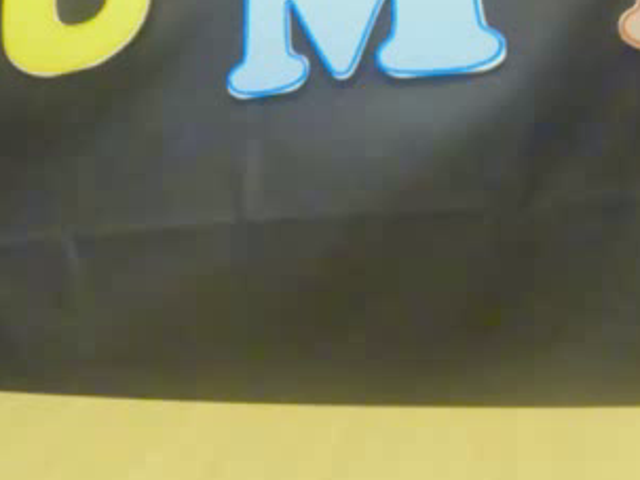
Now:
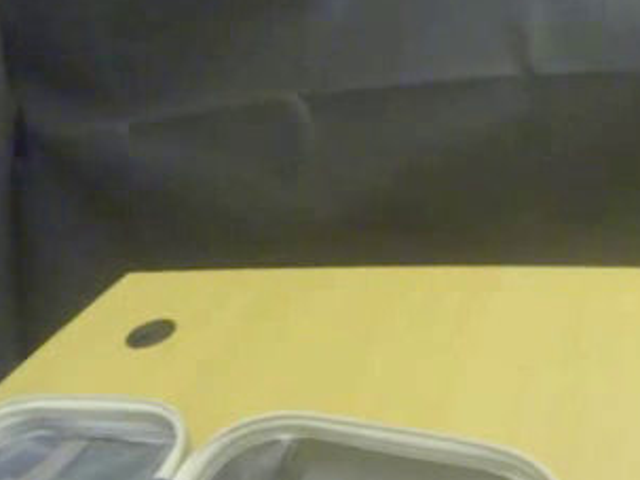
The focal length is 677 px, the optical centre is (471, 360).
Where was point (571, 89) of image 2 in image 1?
[277, 233]
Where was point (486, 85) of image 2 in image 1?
[208, 230]
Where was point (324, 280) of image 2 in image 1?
[55, 406]
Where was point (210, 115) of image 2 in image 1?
[1, 247]
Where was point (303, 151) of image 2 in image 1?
[67, 285]
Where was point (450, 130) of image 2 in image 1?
[180, 271]
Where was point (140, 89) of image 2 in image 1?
out of view
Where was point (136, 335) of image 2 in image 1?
out of view
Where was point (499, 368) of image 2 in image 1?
out of view
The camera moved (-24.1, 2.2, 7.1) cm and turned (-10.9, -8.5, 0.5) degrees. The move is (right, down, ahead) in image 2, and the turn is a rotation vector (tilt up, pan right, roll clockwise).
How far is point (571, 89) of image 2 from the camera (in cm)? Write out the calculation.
Match in image 1: (277, 233)
Lens distortion: too large to triangulate
Depth ≈ 71.9 cm
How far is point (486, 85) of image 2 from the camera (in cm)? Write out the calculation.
Match in image 1: (208, 230)
Lens distortion: too large to triangulate
Depth ≈ 73.9 cm
